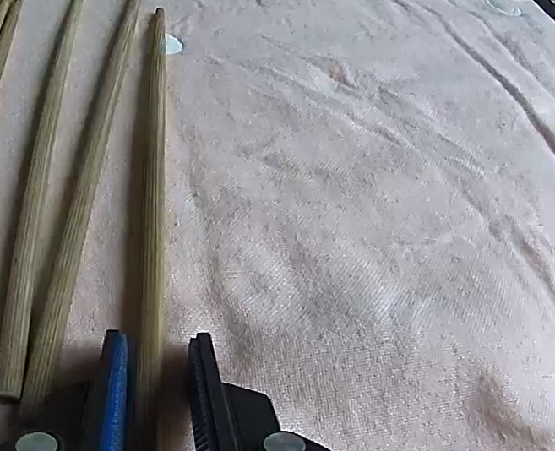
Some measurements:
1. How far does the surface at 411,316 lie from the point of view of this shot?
approximately 14.4 cm
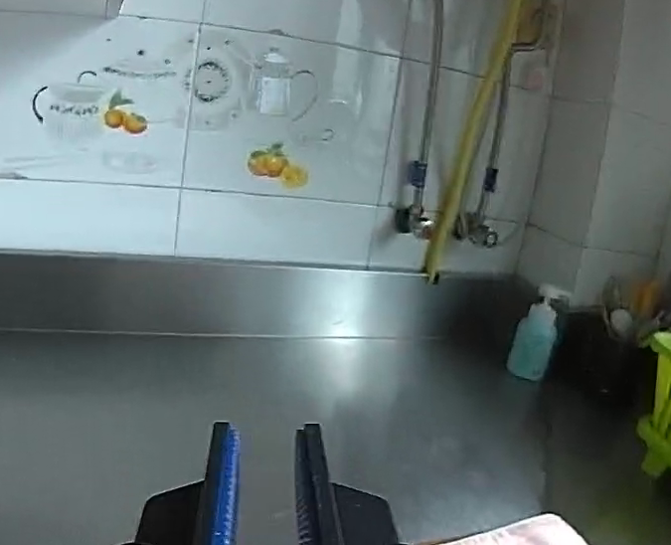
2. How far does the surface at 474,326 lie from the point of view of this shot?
approximately 116.2 cm
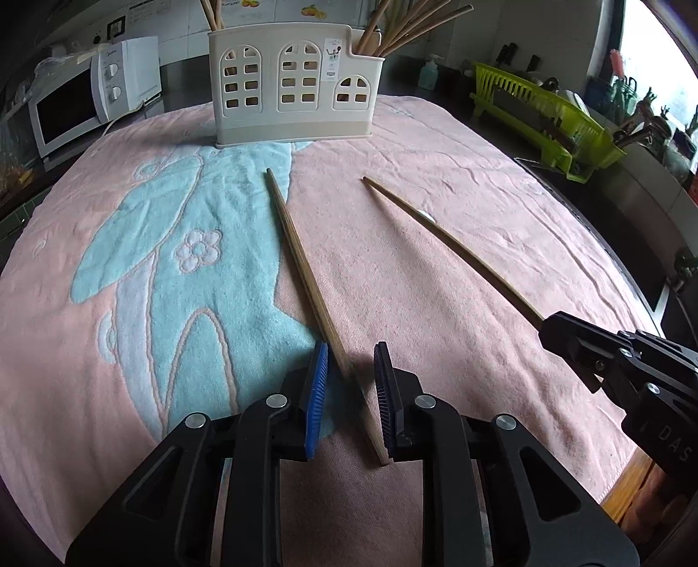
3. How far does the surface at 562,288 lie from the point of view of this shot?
approximately 18.2 cm
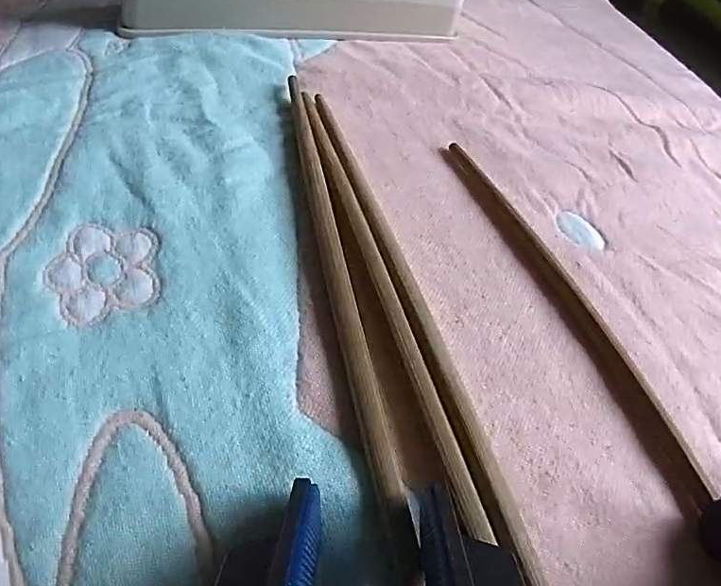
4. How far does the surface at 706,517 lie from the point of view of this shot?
approximately 13.1 cm
